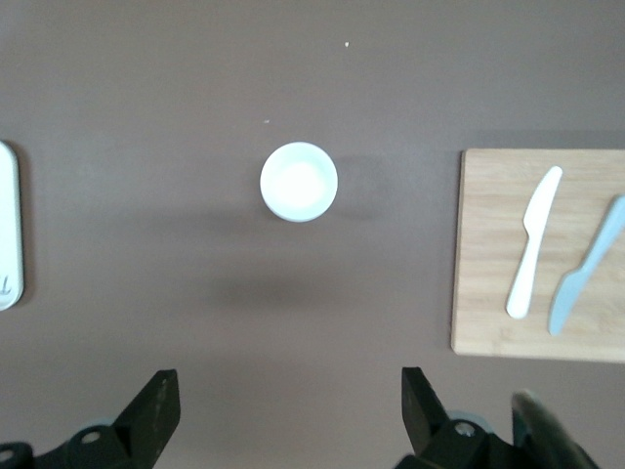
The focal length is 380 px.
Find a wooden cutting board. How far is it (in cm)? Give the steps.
Location: (500, 180)
Opposite edges: (538, 149), (538, 357)
Size in the image = 357 - 149 = 208 px
Real size ≈ 23.7 cm
Distance from the camera = focal length * real size / size in the image = 380 * 23.7 / 208 = 43.3 cm
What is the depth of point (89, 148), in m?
0.468
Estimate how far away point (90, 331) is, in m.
0.494
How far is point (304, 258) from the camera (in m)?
0.460
